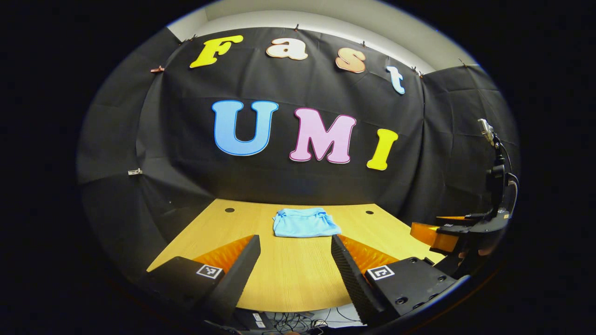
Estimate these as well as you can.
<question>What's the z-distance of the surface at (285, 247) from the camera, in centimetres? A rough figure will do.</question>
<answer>48 centimetres.</answer>
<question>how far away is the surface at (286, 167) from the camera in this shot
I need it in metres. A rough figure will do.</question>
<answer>0.78 metres.</answer>
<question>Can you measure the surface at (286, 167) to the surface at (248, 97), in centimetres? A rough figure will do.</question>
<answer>46 centimetres.</answer>
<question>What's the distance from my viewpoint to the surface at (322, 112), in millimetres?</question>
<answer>708 millimetres.</answer>
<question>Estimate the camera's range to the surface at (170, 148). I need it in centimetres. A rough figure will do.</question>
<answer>61 centimetres.</answer>
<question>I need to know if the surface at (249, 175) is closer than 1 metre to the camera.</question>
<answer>Yep.</answer>
